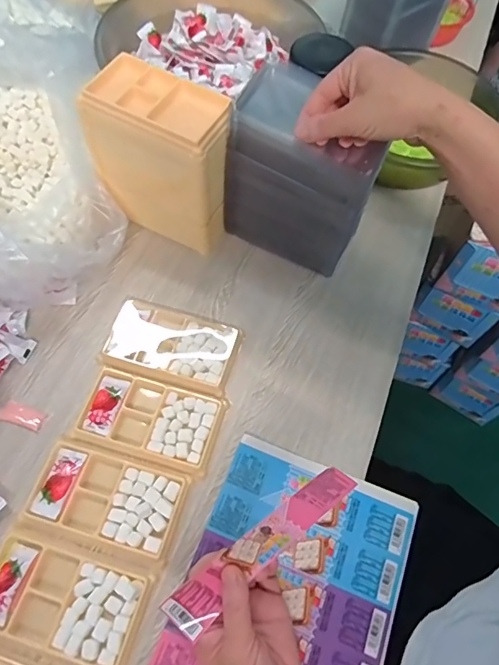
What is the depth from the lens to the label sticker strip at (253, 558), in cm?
33.6
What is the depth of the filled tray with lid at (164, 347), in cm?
48.5
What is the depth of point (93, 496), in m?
0.409
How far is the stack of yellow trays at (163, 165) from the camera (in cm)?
50.7
